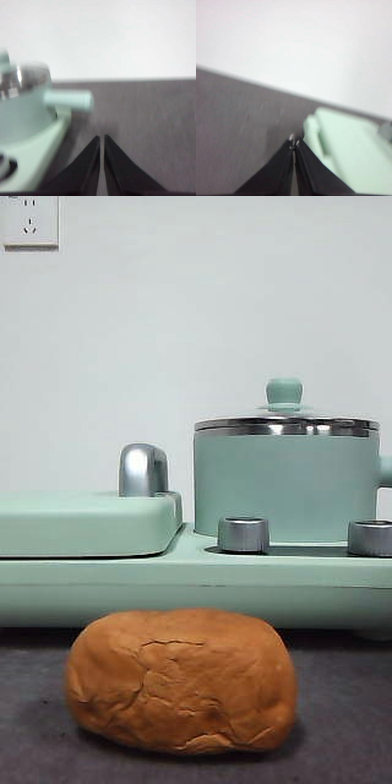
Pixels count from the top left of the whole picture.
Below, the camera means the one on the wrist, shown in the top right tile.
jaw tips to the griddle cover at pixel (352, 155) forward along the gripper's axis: 13.0 centimetres
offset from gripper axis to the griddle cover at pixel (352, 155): right: 9.2 centimetres / down: 11.7 centimetres
